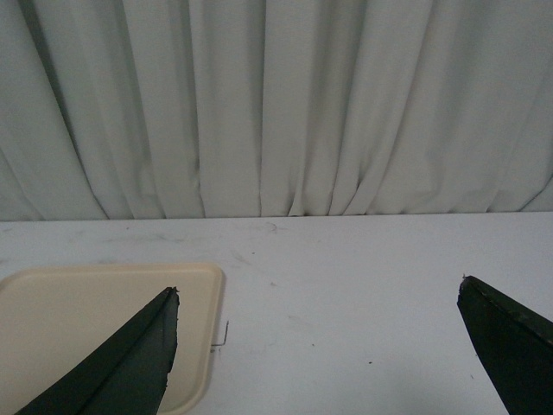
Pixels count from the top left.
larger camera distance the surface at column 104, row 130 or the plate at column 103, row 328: The surface at column 104, row 130
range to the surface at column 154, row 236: 23.0 in
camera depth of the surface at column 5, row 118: 19.5 in
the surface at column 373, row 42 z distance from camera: 17.5 in
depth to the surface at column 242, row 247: 21.8 in
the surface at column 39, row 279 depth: 19.4 in
